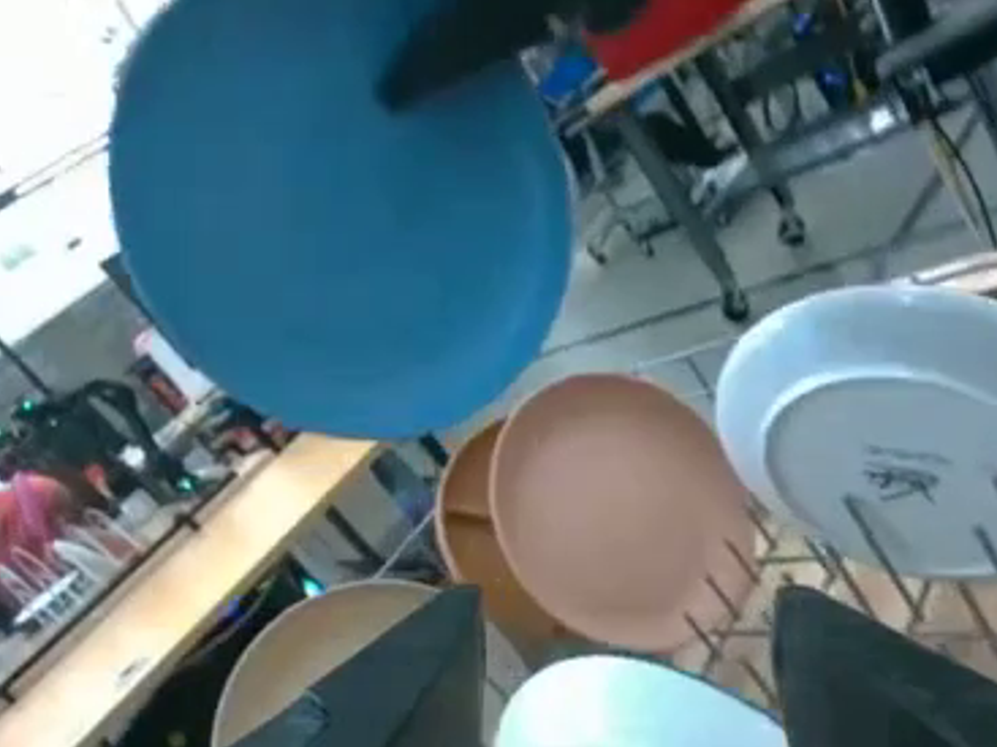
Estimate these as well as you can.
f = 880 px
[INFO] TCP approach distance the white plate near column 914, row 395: 26.9 centimeters
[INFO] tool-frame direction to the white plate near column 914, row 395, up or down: Down
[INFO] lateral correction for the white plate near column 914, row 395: Right
